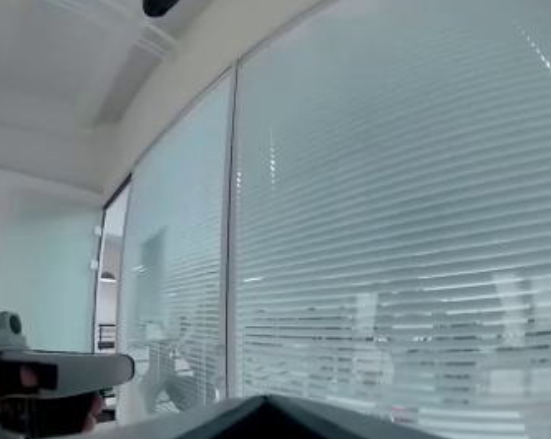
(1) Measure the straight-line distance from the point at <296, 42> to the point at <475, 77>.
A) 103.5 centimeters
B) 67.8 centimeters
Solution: B)
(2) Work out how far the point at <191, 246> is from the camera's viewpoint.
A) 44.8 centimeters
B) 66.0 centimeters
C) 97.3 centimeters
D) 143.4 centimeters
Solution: C)
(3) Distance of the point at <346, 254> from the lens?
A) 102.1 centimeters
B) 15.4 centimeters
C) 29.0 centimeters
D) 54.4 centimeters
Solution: D)
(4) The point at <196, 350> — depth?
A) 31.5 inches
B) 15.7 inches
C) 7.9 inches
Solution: A)
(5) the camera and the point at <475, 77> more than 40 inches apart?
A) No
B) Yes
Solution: A)
